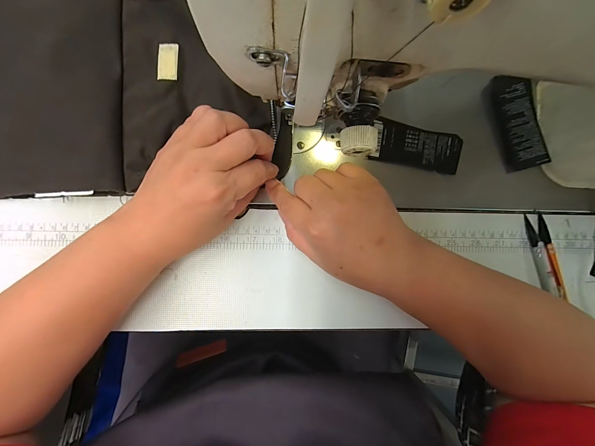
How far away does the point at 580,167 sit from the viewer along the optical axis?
0.850 feet

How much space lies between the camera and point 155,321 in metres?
0.257

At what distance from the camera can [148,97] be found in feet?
0.847

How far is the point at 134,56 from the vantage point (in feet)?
0.859

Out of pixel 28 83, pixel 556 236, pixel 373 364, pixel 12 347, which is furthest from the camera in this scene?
pixel 373 364

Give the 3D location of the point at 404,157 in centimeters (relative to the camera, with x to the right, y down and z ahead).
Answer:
(10.8, -6.6, 27.2)

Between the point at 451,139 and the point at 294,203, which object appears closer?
the point at 294,203

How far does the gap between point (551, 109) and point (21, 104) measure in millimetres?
510

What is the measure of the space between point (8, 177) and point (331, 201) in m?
0.294

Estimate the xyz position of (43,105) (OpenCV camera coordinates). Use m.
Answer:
(-0.233, -0.108, 0.247)

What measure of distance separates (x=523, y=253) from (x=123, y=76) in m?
0.436

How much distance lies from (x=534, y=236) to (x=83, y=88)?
46.7cm

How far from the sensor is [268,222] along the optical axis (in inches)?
10.54

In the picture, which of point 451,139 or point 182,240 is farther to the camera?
point 451,139

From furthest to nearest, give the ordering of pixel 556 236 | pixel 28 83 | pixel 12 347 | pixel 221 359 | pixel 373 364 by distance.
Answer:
pixel 373 364 → pixel 221 359 → pixel 556 236 → pixel 28 83 → pixel 12 347

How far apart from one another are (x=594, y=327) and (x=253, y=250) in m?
0.295

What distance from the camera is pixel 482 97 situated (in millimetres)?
285

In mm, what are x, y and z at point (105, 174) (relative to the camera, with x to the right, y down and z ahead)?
(-174, -44, 243)

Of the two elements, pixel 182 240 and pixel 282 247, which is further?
pixel 282 247

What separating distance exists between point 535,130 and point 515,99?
0.038 m

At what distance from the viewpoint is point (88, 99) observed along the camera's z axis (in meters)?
0.251

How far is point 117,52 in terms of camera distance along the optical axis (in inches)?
10.23

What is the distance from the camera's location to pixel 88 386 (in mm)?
577
